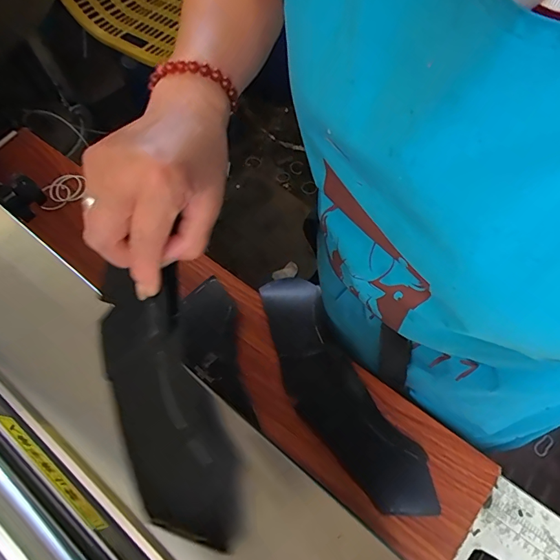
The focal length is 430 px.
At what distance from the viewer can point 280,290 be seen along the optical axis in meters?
0.554

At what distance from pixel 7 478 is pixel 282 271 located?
1.078 m

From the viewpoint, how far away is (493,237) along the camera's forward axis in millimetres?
161

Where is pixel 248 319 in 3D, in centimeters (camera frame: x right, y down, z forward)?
(-3.8, 4.8, 52.8)

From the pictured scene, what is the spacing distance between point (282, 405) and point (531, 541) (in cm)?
28.0

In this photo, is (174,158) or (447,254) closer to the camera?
(447,254)

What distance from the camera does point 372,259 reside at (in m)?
0.276

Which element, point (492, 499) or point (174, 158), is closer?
point (174, 158)

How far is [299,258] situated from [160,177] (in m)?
1.181

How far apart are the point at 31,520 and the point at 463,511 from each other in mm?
392

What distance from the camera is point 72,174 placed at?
0.654 m

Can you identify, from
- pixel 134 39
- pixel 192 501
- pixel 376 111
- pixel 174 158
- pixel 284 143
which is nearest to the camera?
pixel 376 111

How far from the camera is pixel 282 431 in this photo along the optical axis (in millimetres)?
473

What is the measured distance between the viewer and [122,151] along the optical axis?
0.248 meters

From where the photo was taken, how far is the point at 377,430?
475mm

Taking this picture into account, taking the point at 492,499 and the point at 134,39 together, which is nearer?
the point at 492,499

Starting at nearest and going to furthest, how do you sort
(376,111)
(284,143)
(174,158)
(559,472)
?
(376,111), (174,158), (559,472), (284,143)

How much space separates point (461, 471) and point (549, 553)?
0.347ft

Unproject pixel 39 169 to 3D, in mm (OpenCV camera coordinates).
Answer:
(-359, -166, 646)

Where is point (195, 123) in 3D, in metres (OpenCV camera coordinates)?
(-0.054, -0.100, 0.274)

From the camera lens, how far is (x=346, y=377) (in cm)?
50.0

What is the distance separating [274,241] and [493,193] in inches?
51.02

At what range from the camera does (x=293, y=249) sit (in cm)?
142.1
